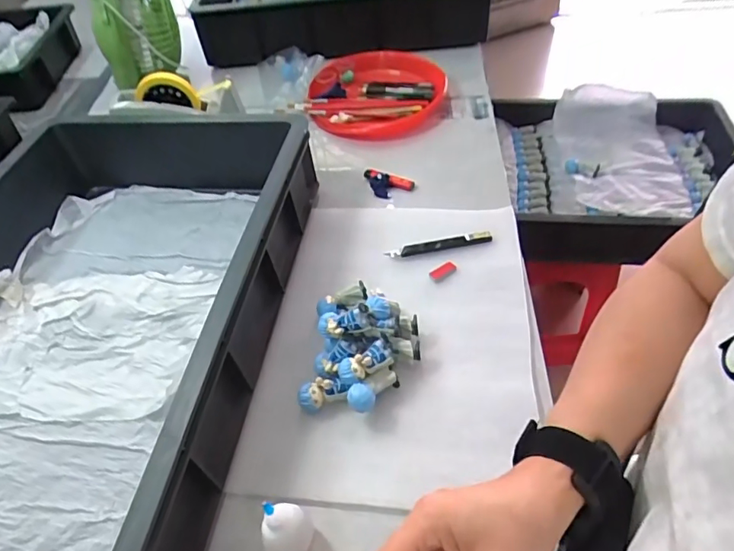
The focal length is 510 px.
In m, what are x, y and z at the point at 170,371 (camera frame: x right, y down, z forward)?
(-0.218, 0.107, 0.561)

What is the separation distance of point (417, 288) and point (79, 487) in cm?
41.2

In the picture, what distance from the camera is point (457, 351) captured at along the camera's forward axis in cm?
56.4

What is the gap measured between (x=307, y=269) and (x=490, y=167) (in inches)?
14.06

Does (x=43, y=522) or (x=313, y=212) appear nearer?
(x=43, y=522)

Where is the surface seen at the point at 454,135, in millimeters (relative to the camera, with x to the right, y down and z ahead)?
(148, -238, 858)

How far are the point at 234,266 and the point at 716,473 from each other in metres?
0.427

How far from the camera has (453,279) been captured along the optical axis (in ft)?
2.071

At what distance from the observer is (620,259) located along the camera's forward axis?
0.925 m

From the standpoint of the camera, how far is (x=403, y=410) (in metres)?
0.519

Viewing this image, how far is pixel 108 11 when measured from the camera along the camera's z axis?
81.7cm

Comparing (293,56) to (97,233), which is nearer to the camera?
(97,233)

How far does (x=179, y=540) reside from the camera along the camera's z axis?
45.3 centimetres

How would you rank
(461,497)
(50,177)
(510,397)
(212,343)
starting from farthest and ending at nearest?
(50,177), (510,397), (212,343), (461,497)

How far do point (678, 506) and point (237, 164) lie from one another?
0.663 meters

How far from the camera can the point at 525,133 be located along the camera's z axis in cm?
110.4

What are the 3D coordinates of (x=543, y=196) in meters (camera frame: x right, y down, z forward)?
(0.339, -0.152, 0.972)

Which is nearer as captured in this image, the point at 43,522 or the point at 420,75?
the point at 43,522

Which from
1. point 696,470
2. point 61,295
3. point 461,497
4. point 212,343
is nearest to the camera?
point 696,470

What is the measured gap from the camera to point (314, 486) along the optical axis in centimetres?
47.3

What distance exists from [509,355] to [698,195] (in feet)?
2.110

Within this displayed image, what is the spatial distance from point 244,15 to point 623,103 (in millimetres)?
799

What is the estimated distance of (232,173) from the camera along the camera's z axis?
75.7 centimetres
